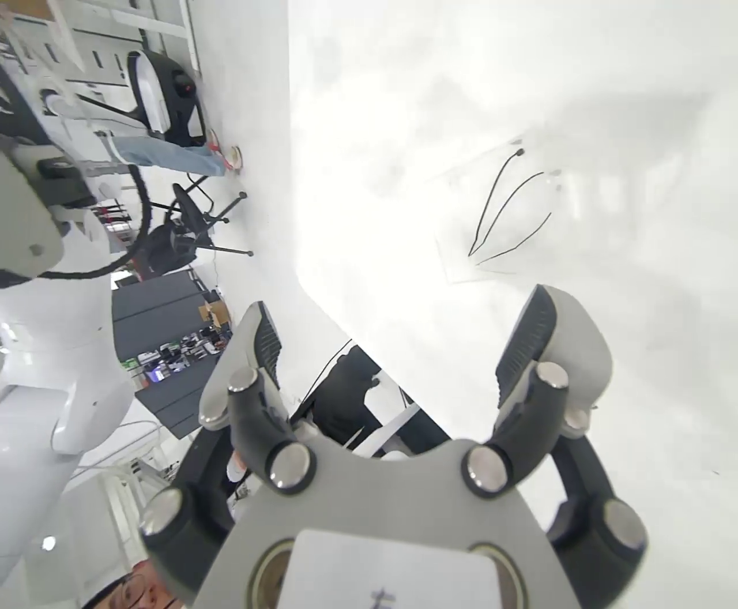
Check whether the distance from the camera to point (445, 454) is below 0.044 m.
No.
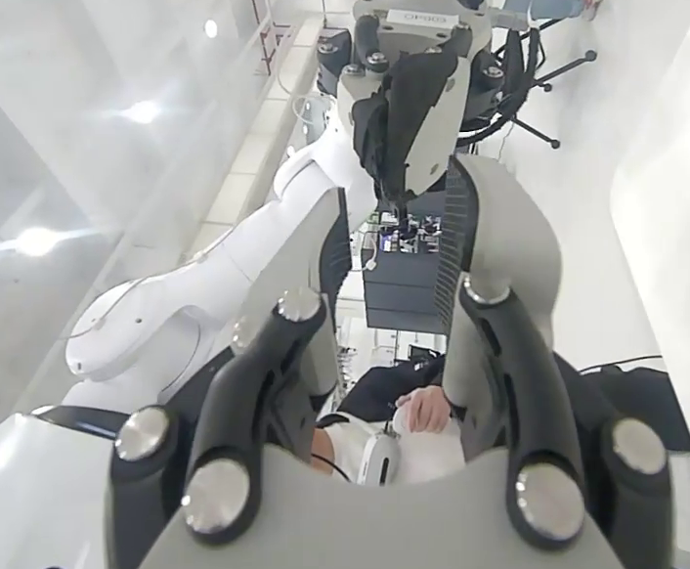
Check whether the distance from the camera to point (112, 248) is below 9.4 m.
Yes.
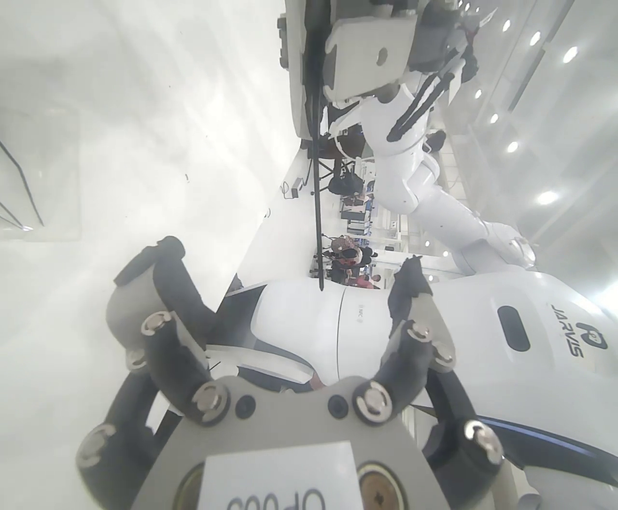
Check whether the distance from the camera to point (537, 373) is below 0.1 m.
No.
